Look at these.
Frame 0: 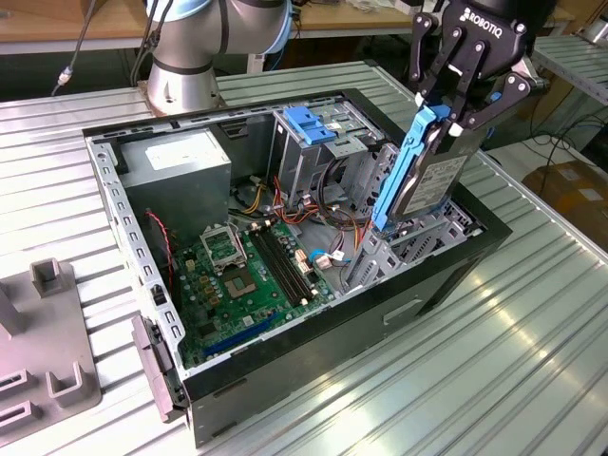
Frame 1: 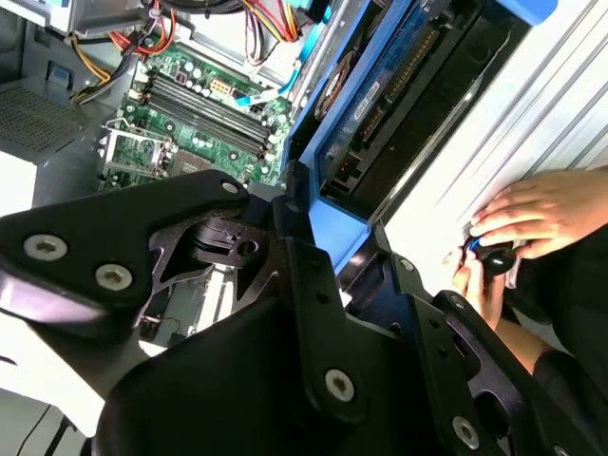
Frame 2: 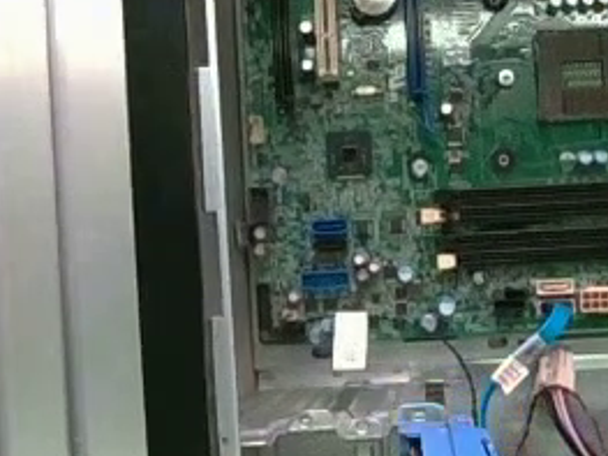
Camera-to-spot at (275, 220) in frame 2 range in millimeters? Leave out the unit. 431
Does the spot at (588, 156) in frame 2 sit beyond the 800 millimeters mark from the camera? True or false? false
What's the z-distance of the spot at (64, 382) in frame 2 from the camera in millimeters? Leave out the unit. 462
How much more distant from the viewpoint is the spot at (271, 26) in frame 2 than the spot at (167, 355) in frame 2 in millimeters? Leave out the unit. 157
